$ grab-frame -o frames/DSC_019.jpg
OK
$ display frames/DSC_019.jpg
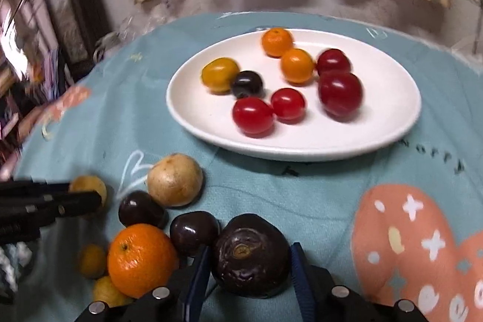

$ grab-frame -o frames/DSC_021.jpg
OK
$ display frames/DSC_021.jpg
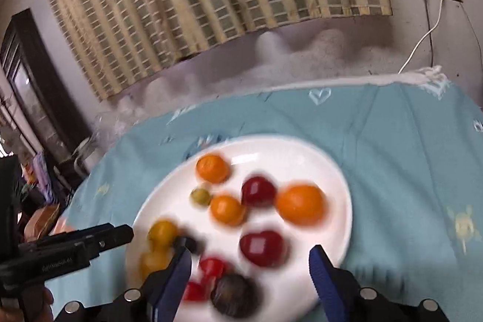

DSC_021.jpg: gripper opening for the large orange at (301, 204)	1.9 inches.
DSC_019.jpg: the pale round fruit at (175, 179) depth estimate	5.7 inches.
